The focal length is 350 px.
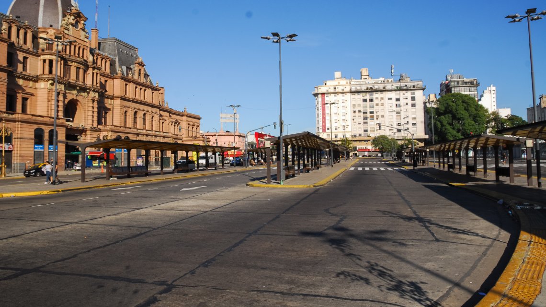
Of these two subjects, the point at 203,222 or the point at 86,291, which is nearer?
the point at 86,291

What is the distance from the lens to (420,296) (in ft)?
14.4

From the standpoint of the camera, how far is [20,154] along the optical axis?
42906mm

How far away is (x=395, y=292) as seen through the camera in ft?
14.8

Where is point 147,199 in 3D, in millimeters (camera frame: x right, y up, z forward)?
(-5366, -1980, 15031)

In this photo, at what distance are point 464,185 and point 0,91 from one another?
49.4 m

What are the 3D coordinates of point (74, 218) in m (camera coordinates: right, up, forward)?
(-5.79, -1.90, 10.27)

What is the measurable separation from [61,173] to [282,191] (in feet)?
117

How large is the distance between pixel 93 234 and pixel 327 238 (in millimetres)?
5337

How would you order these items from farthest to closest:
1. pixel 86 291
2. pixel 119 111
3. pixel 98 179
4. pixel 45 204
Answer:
pixel 119 111 > pixel 98 179 > pixel 45 204 > pixel 86 291

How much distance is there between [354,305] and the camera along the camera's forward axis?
13.4 ft

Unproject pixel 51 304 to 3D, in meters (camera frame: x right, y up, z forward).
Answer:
(-2.61, -1.78, 4.14)

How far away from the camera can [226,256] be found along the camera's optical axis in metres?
6.15

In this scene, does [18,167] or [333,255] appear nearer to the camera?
[333,255]

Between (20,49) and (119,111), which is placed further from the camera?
(119,111)

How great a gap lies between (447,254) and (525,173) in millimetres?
28670

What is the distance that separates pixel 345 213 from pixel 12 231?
8885 mm

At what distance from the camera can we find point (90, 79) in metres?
56.4

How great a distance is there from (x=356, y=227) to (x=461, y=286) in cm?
409

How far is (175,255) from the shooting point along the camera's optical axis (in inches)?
245

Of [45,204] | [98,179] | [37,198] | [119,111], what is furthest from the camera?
[119,111]

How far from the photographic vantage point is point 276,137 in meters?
23.2

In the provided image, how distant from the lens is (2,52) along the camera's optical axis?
42.2 metres
